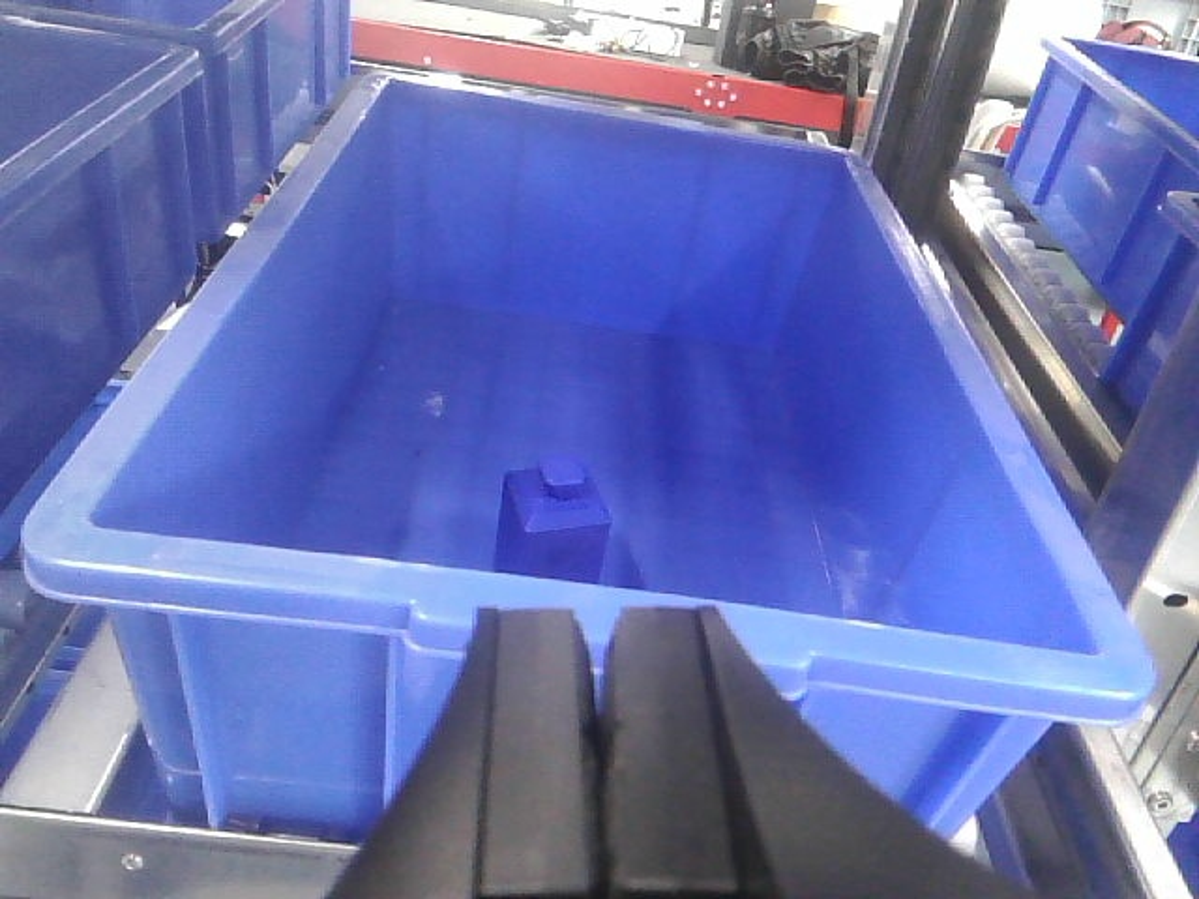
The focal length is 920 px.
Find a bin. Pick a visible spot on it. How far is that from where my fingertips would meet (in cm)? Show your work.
Where the fingertips would meet: pixel (602, 646), depth ~ 12.0 cm
Bin: pixel (244, 562), depth ~ 28.0 cm
Forward = object depth - fingertip depth = 28.0 - 12.0 = 16.0 cm
Right of the fingertips ~ -10.8 cm
Down from the fingertips ~ 1.4 cm
Distance = sqrt(forward**2 + right**2 + down**2) = sqrt(16.0**2 + (-10.8)**2 + 1.4**2) = 19.4 cm
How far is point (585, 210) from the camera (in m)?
0.688
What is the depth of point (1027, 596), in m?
0.351
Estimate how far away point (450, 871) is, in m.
0.069
